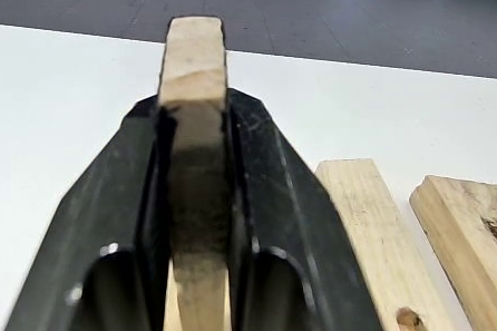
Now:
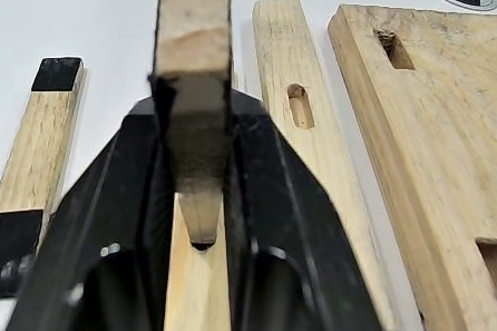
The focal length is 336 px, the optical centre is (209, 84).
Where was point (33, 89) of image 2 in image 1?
hidden
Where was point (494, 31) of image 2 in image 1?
out of view
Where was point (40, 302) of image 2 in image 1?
on the gripper
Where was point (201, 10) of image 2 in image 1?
moved
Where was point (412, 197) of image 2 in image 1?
out of view
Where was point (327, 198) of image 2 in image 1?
on the gripper
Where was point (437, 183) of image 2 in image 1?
out of view
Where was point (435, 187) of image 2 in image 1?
out of view
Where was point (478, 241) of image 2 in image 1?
out of view
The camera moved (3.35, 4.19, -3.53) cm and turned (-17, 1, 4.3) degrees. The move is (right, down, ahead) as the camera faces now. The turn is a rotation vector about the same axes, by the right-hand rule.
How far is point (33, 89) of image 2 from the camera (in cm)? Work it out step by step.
Same point in image 1: hidden, so can't triangulate
Depth by eye ≈ 19.5 cm
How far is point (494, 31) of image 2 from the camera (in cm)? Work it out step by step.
Same point in image 1: out of view, so can't triangulate
Depth by eye ≈ 23.6 cm
